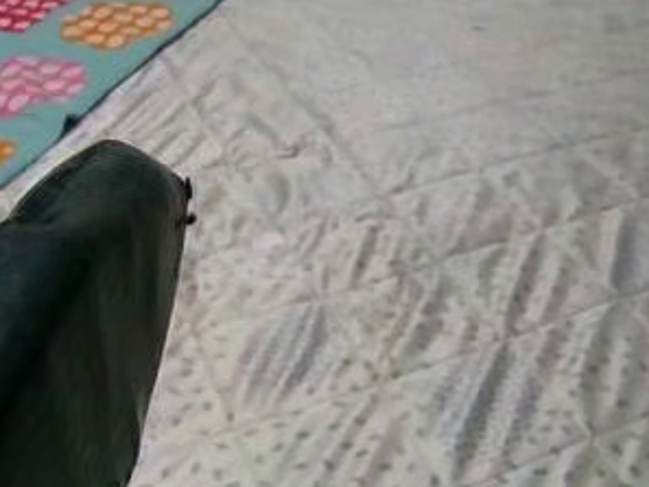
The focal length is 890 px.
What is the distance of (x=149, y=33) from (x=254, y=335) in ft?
1.655

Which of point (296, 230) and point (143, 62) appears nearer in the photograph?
point (296, 230)

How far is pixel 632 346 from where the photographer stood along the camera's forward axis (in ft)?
1.989

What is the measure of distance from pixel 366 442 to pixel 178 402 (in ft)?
0.413

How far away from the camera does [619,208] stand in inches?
28.56

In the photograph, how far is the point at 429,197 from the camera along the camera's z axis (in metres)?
0.749

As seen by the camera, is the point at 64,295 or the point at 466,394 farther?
the point at 466,394

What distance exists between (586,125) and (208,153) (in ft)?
1.168

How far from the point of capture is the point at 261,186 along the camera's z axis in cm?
77.8

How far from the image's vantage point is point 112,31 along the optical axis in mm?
1023

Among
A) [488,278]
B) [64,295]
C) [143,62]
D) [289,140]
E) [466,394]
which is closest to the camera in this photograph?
[64,295]

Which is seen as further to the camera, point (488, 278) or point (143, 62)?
point (143, 62)

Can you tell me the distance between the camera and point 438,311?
644mm

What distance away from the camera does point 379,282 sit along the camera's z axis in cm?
67.1

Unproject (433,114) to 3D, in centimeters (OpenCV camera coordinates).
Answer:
(10.6, -12.5, 85.3)

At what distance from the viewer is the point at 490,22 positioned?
3.297 ft

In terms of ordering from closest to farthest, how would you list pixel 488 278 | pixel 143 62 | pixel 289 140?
1. pixel 488 278
2. pixel 289 140
3. pixel 143 62

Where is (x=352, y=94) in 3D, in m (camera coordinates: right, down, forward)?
(0.029, -0.150, 0.892)

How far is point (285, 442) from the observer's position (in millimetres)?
565

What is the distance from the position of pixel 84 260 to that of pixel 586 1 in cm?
107.1

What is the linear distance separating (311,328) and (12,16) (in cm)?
64.4

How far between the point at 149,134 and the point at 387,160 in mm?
230

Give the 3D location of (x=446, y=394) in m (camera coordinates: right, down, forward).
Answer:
(0.080, 0.097, 0.584)
